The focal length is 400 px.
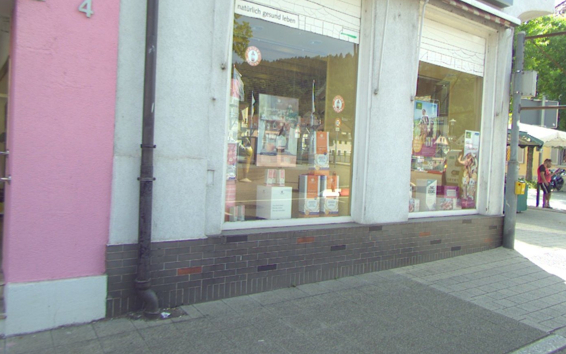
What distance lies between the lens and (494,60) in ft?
22.4

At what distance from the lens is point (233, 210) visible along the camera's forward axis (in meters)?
4.45

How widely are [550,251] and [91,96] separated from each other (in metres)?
7.01

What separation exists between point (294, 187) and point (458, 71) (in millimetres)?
3893

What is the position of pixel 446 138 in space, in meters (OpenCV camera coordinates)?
(2.86, -0.67, 7.33)

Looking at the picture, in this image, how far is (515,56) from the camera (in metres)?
6.82

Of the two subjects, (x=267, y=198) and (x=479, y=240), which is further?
(x=479, y=240)

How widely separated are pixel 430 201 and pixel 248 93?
8431mm

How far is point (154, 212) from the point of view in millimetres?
3490

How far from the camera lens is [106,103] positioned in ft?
10.6

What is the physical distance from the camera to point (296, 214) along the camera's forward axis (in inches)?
196

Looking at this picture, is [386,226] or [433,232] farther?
[433,232]

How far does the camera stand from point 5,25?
2846 millimetres

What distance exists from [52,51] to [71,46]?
0.15 metres

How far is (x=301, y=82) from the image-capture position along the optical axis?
11700 millimetres

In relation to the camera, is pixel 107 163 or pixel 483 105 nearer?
pixel 107 163

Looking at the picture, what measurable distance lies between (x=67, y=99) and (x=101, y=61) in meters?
0.42

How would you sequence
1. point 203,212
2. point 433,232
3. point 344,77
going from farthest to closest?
1. point 433,232
2. point 344,77
3. point 203,212

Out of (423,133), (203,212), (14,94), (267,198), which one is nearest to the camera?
(14,94)

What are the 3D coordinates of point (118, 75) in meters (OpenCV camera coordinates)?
(-1.41, -0.84, 3.27)

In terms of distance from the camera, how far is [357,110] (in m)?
5.20

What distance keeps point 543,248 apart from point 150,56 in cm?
679

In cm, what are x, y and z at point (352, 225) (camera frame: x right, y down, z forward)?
(82, 56, 495)
